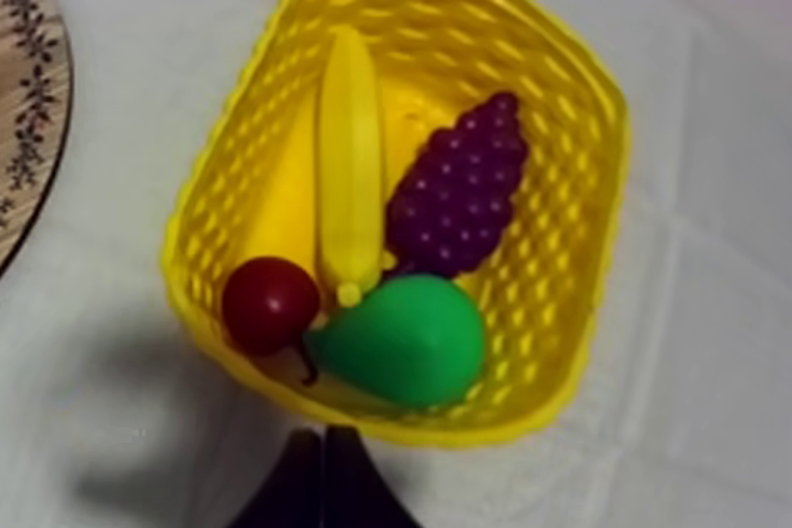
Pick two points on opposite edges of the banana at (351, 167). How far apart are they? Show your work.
Physical span ~ 3.4 cm
Opposite edges: (316, 167), (381, 167)
Apparent span = 381 - 316 = 65 px
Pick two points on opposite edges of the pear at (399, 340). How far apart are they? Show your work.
Physical span ~ 6.0 cm
Opposite edges: (370, 292), (439, 407)
Apparent span = sqrt((439 - 370)**2 + (407 - 292)**2) = 134 px
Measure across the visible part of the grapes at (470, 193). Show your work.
Physical span ~ 5.9 cm
Opposite edges: (412, 164), (514, 215)
Apparent span = sqrt((514 - 412)**2 + (215 - 164)**2) = 114 px
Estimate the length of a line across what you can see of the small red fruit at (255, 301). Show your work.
Physical span ~ 4.1 cm
Opposite edges: (226, 284), (304, 329)
Apparent span = sqrt((304 - 226)**2 + (329 - 284)**2) = 90 px
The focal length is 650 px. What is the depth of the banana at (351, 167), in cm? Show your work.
Depth = focal length * physical span / apparent span = 650 * 3.4 / 65 = 34.0 cm
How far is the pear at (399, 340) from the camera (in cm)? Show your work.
Depth = focal length * physical span / apparent span = 650 * 6.0 / 134 = 29.1 cm
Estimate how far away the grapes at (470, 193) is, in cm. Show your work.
Depth = focal length * physical span / apparent span = 650 * 5.9 / 114 = 33.6 cm
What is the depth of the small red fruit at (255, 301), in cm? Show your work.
Depth = focal length * physical span / apparent span = 650 * 4.1 / 90 = 29.6 cm
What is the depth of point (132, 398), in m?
0.313
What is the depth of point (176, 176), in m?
0.337
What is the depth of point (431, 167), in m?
0.326
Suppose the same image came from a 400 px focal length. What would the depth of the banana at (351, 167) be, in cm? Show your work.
Depth = focal length * physical span / apparent span = 400 * 3.4 / 65 = 20.9 cm
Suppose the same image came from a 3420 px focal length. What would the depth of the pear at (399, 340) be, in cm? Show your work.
Depth = focal length * physical span / apparent span = 3420 * 6.0 / 134 = 153.1 cm
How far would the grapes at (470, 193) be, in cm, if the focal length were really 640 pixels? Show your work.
Depth = focal length * physical span / apparent span = 640 * 5.9 / 114 = 33.1 cm
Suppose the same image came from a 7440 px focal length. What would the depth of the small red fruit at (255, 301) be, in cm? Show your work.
Depth = focal length * physical span / apparent span = 7440 * 4.1 / 90 = 338.9 cm
